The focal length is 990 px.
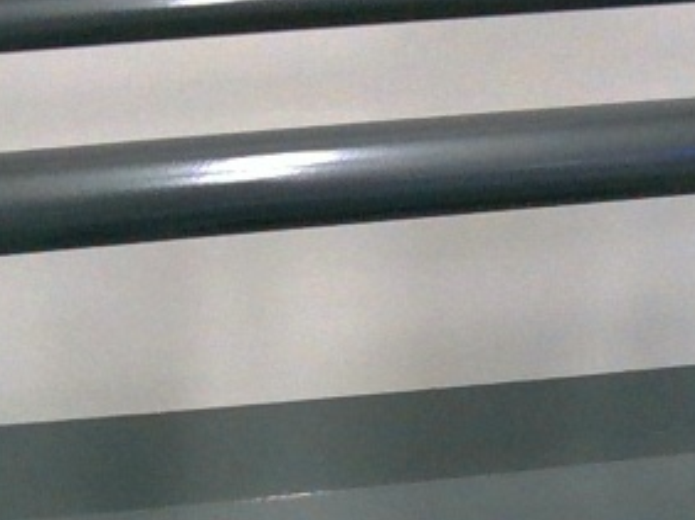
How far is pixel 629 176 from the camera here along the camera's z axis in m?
0.275

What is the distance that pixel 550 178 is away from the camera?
0.271 metres

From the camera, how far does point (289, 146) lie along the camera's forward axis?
0.259 m

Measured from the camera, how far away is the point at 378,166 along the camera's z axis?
0.261m

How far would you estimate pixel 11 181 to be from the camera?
0.248 meters

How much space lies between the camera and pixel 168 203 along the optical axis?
254 millimetres
